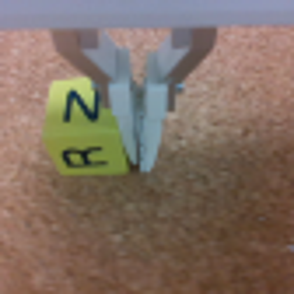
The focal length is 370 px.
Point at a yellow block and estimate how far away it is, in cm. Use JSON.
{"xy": [82, 138], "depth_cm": 15.7}
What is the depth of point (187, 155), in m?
0.187
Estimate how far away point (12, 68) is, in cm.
23.8
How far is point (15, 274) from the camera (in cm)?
15.8
